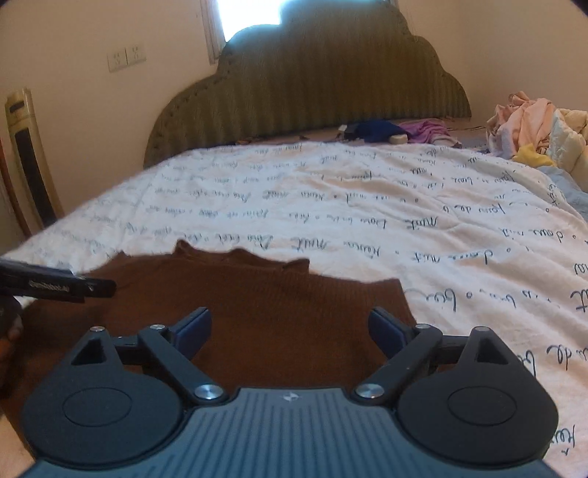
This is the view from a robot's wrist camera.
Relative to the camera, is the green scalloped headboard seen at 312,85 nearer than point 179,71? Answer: No
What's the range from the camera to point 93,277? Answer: Roughly 11.2 in
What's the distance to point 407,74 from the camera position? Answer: Roughly 50.5 in
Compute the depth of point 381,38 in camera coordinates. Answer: Roughly 44.5 in
